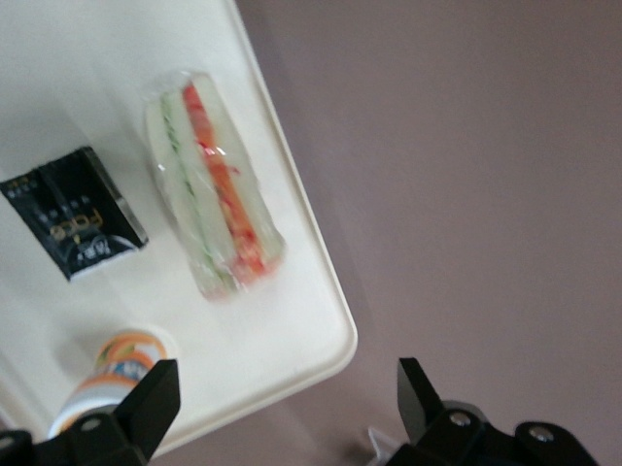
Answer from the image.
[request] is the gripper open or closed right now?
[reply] The gripper is open.
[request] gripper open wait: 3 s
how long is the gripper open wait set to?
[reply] 3 seconds
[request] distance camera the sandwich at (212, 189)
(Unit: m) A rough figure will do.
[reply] About 0.23 m from the camera.
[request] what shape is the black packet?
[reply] flat and rectangular
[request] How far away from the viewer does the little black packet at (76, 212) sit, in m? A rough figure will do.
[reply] Estimated at 0.23 m.
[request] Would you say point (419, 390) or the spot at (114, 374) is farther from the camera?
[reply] I'd go with the spot at (114, 374).
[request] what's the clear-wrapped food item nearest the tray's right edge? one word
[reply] sandwich
